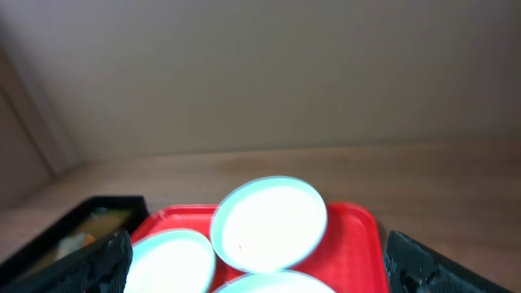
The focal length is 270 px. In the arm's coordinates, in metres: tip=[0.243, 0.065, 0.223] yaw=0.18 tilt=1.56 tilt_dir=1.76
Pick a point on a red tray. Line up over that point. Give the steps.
Red tray: at (344, 263)
Where the gripper would land: below the picture
Offset right in the picture ≈ 0.060 m
Offset up in the picture ≈ 0.174 m
Picture right, in the arm's axes = (cos(yaw), sin(yaw)) = (cos(0.18), sin(0.18)) = (0.984, 0.179)
Picture up, in the arm's axes = (-sin(yaw), cos(yaw)) = (-0.179, 0.984)
Move = offset right × picture right + offset up × picture up = 0.060 × (0.984, 0.179) + 0.174 × (-0.179, 0.984) = (0.028, 0.182) m
Target = tip + move = (0.243, 0.065) + (0.028, 0.182) = (0.271, 0.247) m
Distance to move = √(0.028² + 0.182²) = 0.184 m
Lined up before the move (within 0.02 m)? 0.184 ≥ 0.02, so no
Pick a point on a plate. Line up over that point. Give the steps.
Plate: at (270, 216)
Where the gripper would land: below the picture
Offset right in the picture ≈ -0.034 m
Offset up in the picture ≈ 0.283 m
Picture right, in the arm's axes = (cos(yaw), sin(yaw)) = (cos(0.18), sin(0.18)) = (0.984, 0.179)
Picture up, in the arm's axes = (-sin(yaw), cos(yaw)) = (-0.179, 0.984)
Move = offset right × picture right + offset up × picture up = -0.034 × (0.984, 0.179) + 0.283 × (-0.179, 0.984) = (-0.084, 0.272) m
Target = tip + move = (0.243, 0.065) + (-0.084, 0.272) = (0.159, 0.337) m
Distance to move = √((-0.084)² + 0.272²) = 0.285 m
Lined up before the move (within 0.02 m)? 0.285 ≥ 0.02, so no
